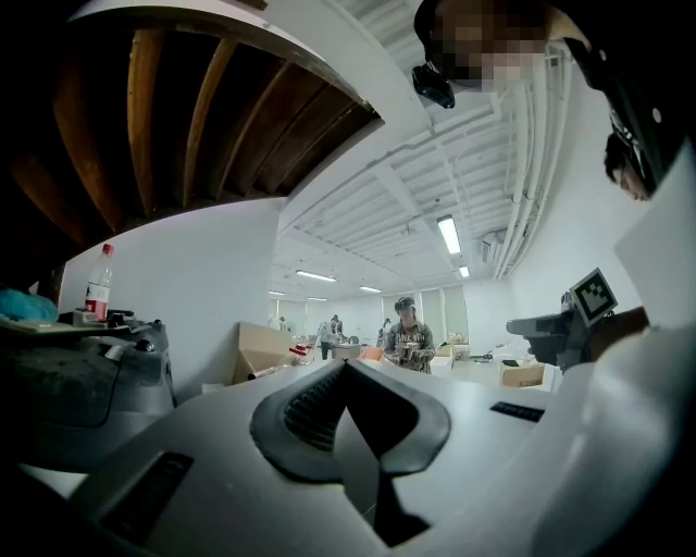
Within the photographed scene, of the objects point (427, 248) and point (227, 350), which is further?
point (427, 248)

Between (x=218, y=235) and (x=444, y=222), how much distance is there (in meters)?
2.301

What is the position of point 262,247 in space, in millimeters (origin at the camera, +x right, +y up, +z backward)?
(-812, 309, -1488)

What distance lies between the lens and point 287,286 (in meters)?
4.776

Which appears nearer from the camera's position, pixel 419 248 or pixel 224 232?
pixel 224 232

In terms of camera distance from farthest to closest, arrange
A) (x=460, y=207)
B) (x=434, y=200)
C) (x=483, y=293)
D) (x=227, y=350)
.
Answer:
(x=483, y=293), (x=434, y=200), (x=460, y=207), (x=227, y=350)

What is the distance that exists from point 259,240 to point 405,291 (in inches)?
182.44

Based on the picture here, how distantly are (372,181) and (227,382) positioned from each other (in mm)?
2370

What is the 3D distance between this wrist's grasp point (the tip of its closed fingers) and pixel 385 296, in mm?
5423

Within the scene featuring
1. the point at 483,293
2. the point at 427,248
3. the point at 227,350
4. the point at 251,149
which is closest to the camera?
the point at 251,149

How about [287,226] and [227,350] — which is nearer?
[227,350]

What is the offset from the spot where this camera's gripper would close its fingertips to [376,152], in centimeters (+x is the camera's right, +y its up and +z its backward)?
(23.1, 101.8, -94.5)

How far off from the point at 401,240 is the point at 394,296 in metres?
2.578

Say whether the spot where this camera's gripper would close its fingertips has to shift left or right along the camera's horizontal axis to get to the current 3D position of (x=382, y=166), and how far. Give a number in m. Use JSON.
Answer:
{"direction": "right", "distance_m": 0.300}

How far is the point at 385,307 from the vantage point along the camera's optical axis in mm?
5295

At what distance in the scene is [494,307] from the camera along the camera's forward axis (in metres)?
3.707

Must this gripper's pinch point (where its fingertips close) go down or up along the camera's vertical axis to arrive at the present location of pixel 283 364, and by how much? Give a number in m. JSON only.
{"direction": "down", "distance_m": 0.615}

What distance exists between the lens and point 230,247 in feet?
4.008

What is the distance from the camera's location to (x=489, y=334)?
3675 mm

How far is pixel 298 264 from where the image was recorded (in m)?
3.906

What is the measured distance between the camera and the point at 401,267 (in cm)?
430.8

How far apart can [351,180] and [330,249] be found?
70.89 inches

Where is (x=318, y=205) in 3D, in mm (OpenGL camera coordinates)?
(-297, 801, -1665)

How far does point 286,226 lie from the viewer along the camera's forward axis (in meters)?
2.040

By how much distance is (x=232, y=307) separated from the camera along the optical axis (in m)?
1.189

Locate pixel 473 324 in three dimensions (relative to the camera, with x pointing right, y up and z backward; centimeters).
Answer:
(379.2, -135.9, -402.9)

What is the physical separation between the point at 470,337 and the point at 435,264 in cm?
249.1
